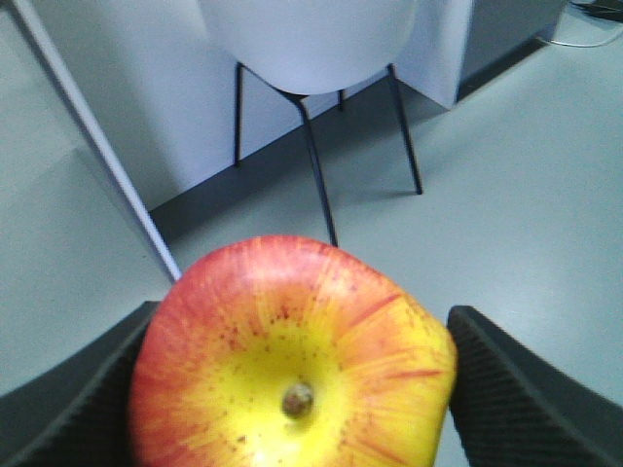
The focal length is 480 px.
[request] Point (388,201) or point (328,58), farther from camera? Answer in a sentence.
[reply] Point (388,201) sits farther back.
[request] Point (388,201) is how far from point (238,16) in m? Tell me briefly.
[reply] About 0.77 m, straight-line.
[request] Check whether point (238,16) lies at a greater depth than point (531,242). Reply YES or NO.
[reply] NO.
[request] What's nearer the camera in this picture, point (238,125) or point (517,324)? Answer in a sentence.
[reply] The nearer one is point (517,324).
